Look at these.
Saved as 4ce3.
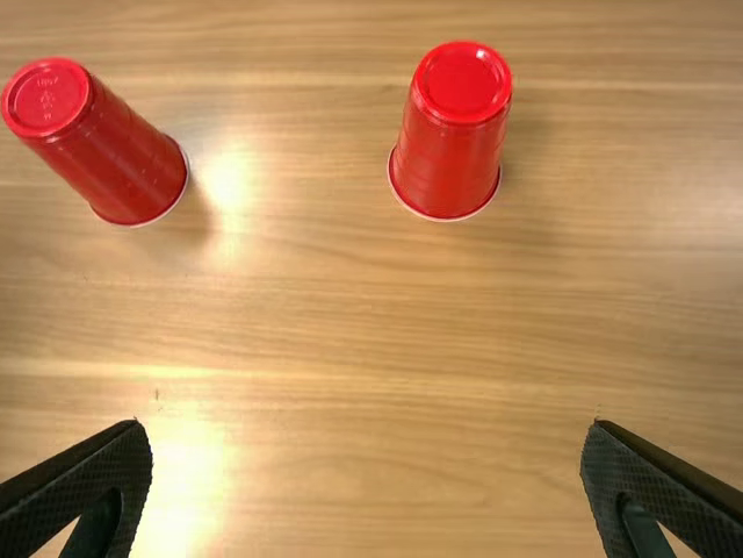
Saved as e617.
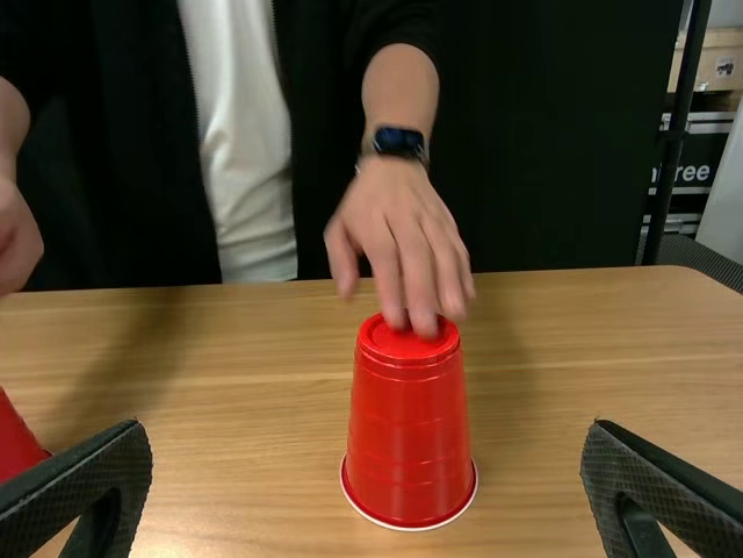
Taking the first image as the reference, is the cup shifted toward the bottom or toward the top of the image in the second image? toward the bottom
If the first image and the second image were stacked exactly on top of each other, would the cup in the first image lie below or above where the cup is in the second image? above
